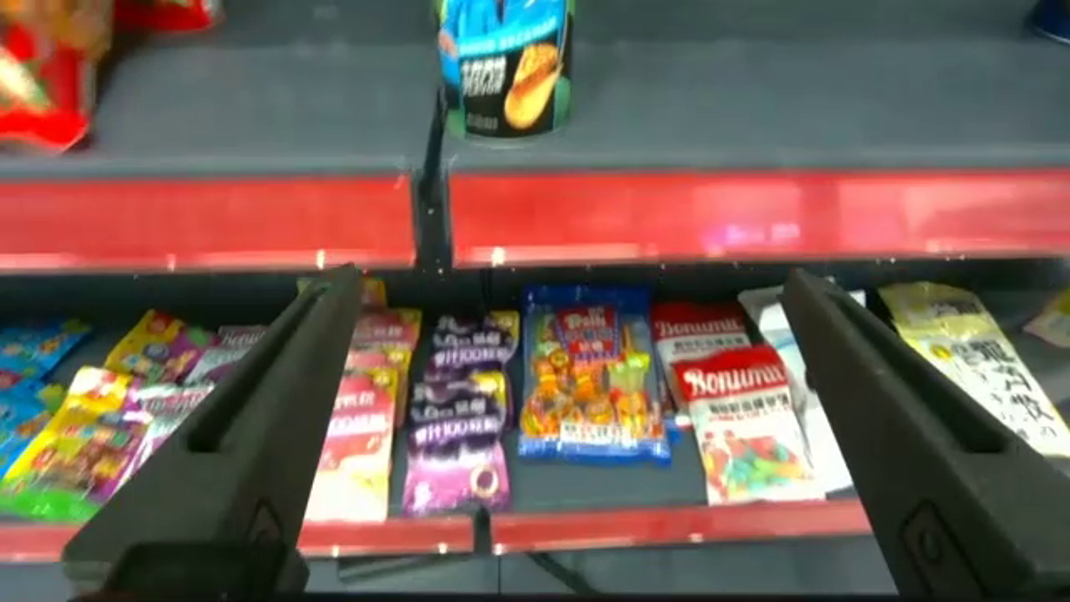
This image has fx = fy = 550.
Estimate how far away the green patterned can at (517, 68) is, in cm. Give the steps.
Physical size ≈ 5.7 cm
Opposite edges: (442, 68), (569, 68)
Size in pixels = 569 - 442 = 127 px
Distance from the camera = focal length · physical size / size in pixels = 550 · 5.7 / 127 = 24.7 cm
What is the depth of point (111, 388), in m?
0.636
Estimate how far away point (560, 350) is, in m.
0.643
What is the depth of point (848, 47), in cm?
34.7
